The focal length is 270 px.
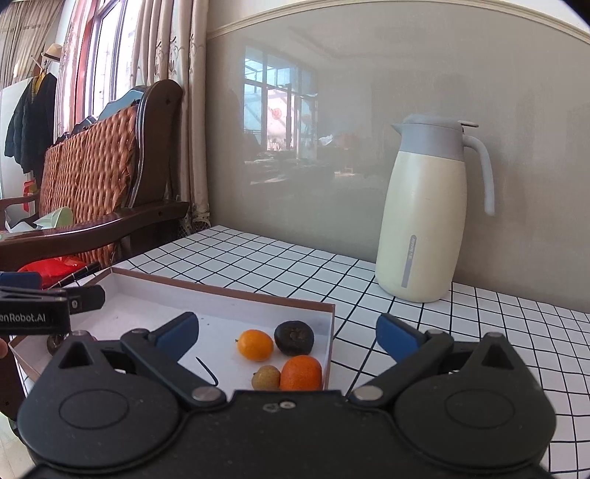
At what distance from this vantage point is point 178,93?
606mm

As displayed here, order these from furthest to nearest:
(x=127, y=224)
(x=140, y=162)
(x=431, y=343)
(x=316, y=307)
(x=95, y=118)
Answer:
(x=95, y=118), (x=140, y=162), (x=127, y=224), (x=316, y=307), (x=431, y=343)

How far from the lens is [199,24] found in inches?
20.80

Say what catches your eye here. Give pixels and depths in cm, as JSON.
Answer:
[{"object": "small tan fruit", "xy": [266, 378], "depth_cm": 22.7}, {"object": "grey lid", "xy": [430, 136], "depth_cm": 31.1}, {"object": "larger orange fruit", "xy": [301, 373], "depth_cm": 21.6}, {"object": "dark wrinkled fruit", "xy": [294, 338], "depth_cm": 28.3}]

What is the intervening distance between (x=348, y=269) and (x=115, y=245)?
0.563 meters

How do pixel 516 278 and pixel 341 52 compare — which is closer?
pixel 516 278

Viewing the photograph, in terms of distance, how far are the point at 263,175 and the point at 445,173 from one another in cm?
42.4

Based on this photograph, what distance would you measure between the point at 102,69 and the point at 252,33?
1695 mm

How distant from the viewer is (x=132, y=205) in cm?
59.5

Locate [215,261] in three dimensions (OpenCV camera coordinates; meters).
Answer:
(-0.138, 0.018, 0.510)

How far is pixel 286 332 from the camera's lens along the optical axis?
0.286m

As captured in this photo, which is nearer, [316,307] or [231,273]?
[316,307]

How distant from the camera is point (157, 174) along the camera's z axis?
635mm

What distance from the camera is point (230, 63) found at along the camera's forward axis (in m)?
0.579

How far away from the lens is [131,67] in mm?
666

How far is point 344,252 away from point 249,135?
0.357 metres

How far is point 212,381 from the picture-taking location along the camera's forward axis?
0.244 meters

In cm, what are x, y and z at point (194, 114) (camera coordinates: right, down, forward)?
(-24.3, -35.9, 62.8)
